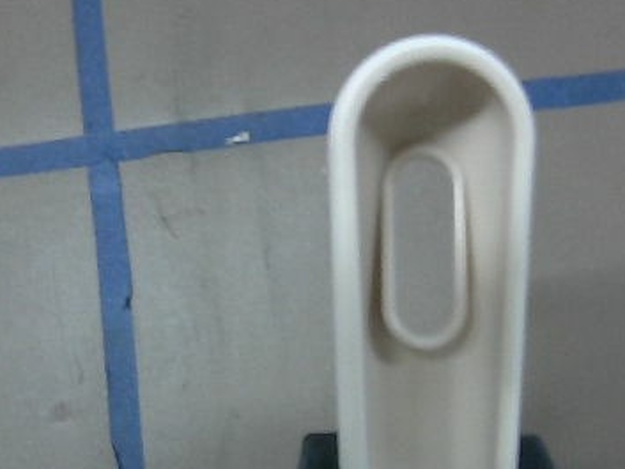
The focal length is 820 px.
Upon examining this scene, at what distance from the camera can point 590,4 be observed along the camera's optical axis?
0.259 m

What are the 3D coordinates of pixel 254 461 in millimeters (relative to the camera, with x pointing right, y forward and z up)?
(-18, 246, -69)

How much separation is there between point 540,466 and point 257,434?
4.95 inches

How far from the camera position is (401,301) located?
243mm

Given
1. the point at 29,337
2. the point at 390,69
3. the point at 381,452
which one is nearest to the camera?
the point at 390,69

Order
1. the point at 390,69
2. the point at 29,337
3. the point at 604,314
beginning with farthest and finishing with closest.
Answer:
the point at 29,337 > the point at 604,314 > the point at 390,69

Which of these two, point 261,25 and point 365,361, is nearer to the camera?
point 365,361

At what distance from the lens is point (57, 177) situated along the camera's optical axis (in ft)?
0.895

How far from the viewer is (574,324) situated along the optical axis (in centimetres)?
24.1

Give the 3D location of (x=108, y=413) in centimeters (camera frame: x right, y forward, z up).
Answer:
(-6.3, 25.5, -5.6)

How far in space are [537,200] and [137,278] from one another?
0.127 meters

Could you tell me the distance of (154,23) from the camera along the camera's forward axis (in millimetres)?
278

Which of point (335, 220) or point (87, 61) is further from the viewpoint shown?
point (87, 61)

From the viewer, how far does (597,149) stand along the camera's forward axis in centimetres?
25.0

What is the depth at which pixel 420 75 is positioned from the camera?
5.37 inches

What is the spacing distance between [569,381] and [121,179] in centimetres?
15.4

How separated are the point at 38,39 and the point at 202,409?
13.5 cm

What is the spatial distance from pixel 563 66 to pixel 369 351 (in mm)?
147

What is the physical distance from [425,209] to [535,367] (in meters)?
0.058

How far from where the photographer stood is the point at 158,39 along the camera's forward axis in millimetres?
277

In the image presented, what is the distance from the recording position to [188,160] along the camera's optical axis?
0.878 feet

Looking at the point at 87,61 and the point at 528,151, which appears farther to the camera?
the point at 87,61

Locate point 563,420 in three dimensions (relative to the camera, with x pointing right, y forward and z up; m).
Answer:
(0.074, 0.236, -0.055)
